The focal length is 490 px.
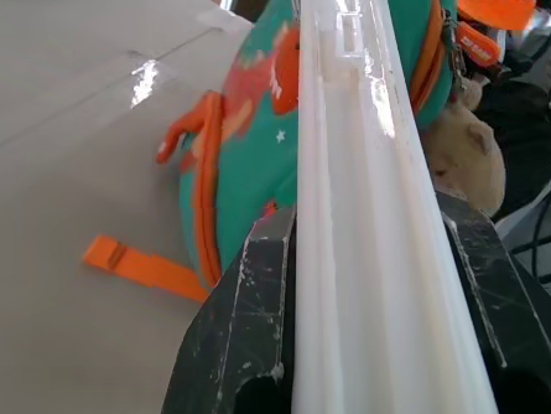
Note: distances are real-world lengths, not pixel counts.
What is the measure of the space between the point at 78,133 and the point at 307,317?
383 millimetres

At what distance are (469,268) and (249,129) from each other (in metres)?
0.205

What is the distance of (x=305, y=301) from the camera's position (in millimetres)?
64

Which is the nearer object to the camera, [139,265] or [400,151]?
[400,151]

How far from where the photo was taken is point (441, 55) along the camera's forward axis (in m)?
0.185

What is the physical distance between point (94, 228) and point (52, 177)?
54mm

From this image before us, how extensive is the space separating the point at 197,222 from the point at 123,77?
270 millimetres

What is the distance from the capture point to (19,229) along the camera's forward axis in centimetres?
31.0

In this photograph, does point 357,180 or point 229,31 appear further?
point 229,31

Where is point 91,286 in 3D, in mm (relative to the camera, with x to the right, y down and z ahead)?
(-109, 47, 300)

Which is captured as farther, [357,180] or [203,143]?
[203,143]

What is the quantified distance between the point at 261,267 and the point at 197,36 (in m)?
0.610

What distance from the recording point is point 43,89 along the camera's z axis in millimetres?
426

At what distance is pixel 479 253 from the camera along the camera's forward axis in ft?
0.224

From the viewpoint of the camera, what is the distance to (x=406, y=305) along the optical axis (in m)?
0.061

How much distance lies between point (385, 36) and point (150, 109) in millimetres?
379

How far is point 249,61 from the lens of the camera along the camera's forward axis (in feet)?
0.964

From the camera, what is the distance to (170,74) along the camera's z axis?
1.735 ft

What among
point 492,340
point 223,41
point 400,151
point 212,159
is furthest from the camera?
point 223,41

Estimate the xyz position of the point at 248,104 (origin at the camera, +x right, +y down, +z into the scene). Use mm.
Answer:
(-15, -57, 273)

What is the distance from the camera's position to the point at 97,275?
1.011 feet

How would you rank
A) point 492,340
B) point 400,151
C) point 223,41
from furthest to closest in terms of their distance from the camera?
point 223,41 → point 400,151 → point 492,340

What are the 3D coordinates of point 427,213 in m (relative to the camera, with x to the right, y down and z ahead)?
(0.022, 0.001, 0.069)
